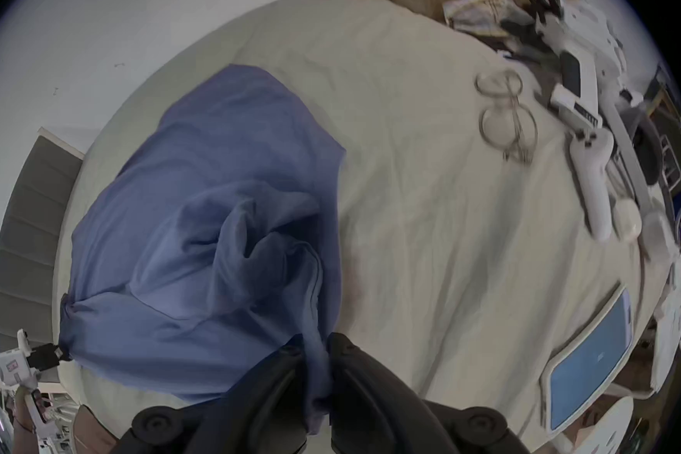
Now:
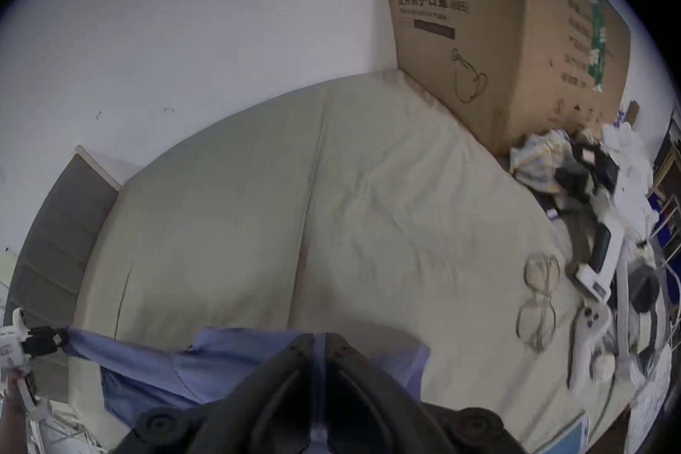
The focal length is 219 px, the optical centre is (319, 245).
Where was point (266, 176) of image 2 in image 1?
[198, 76]
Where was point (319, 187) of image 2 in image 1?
[241, 63]
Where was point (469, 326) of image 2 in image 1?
[405, 123]
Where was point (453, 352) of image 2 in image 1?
[389, 151]
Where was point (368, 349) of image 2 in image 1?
[271, 164]
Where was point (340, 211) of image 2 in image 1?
[256, 70]
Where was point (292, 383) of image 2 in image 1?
on the gripper
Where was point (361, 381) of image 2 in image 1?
on the gripper
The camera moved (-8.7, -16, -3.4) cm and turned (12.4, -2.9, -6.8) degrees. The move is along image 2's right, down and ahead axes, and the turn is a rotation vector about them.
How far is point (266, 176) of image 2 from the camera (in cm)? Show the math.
Match in image 1: (198, 76)
Lens distortion: too large to triangulate
Estimated depth ≈ 44.7 cm
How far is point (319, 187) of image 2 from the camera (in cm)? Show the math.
Match in image 1: (241, 63)
Lens distortion: too large to triangulate
Estimated depth ≈ 38.8 cm
